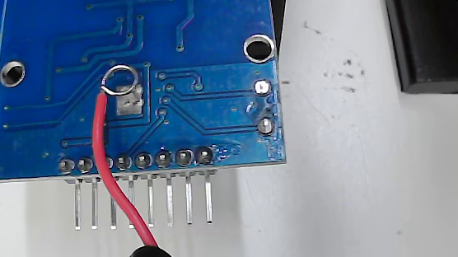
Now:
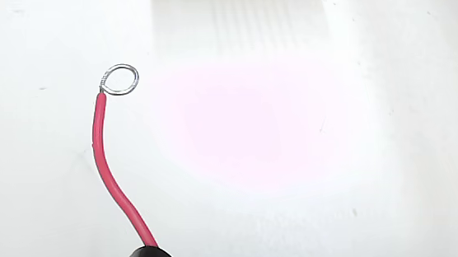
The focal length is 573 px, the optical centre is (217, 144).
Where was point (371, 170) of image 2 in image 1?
out of view
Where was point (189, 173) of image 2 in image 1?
out of view
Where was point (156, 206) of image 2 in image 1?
out of view
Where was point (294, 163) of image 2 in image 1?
out of view
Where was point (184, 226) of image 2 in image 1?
out of view
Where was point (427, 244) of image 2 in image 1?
out of view
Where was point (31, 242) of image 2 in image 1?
out of view
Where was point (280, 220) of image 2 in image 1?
out of view
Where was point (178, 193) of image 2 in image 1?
out of view
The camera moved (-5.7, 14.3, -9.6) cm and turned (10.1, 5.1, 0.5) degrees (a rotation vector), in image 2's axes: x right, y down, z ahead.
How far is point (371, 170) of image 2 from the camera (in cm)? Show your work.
Same point in image 1: out of view, so can't triangulate
Estimated depth ≈ 33.8 cm
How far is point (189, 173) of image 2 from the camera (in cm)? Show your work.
Same point in image 1: out of view, so can't triangulate
Estimated depth ≈ 32.7 cm
